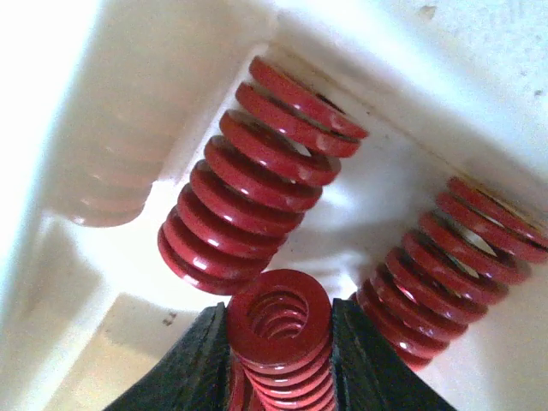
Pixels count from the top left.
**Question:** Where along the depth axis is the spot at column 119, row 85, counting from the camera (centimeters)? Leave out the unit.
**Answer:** 8.7

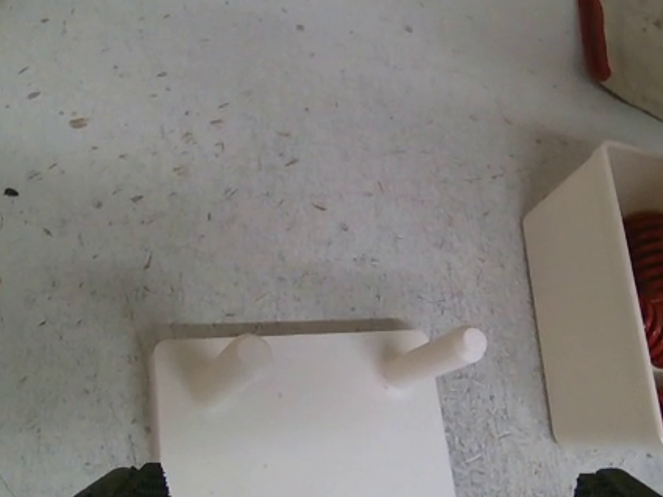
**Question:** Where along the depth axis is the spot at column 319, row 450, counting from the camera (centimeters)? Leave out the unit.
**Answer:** 23.8

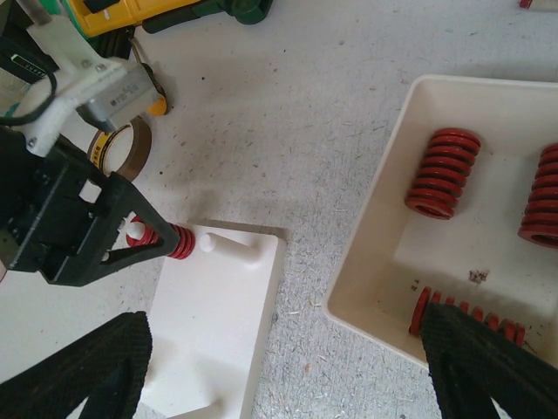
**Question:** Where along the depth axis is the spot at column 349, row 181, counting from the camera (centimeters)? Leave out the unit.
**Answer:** 26.8

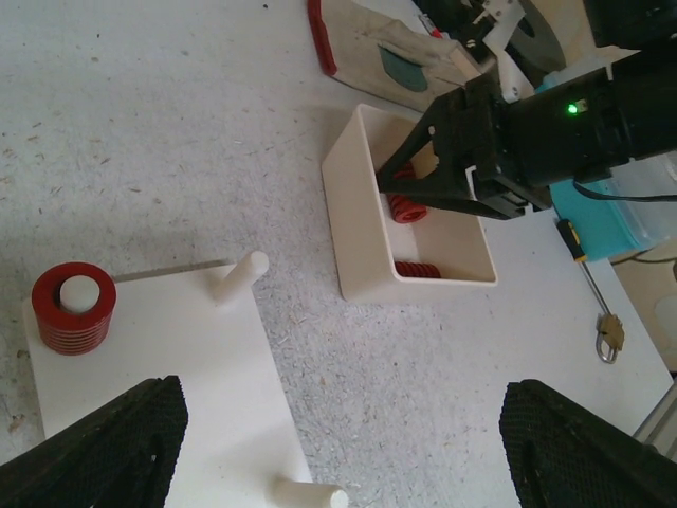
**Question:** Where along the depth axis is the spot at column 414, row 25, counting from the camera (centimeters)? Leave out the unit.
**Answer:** 56.9

